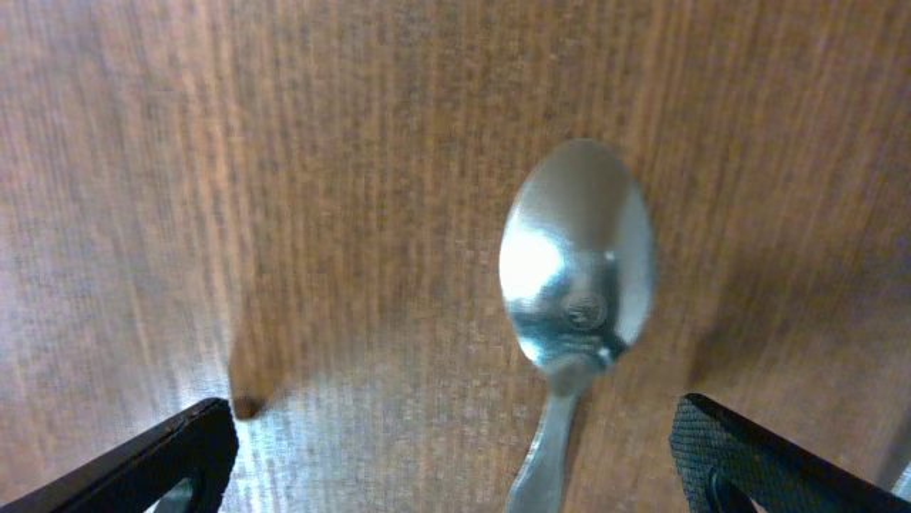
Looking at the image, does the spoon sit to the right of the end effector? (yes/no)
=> yes
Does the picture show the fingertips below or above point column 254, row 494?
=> above
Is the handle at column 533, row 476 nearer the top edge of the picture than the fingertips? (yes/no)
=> no
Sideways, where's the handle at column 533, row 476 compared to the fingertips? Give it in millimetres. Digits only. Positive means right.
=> 19
